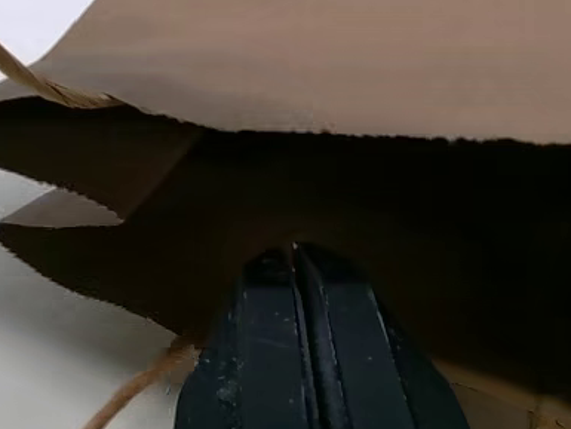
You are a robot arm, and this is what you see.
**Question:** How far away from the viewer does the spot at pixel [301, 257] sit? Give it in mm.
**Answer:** 87

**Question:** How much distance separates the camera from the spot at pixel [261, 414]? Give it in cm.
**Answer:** 6.1

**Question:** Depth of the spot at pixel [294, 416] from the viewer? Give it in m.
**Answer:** 0.062

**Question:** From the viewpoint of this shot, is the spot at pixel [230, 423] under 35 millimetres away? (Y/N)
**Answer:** N

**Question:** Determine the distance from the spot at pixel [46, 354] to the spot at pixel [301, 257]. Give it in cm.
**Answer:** 9.5

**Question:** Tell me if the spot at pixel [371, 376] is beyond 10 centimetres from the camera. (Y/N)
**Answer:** N

